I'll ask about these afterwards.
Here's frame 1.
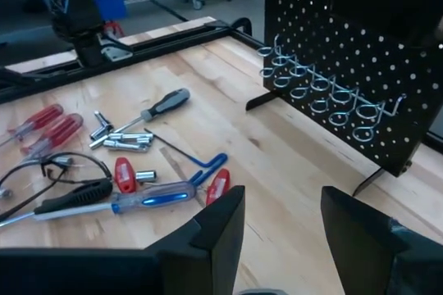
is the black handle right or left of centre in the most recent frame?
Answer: left
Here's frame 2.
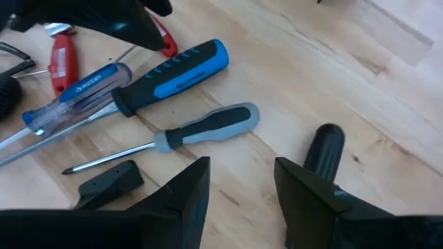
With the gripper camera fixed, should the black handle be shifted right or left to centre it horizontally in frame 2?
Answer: left
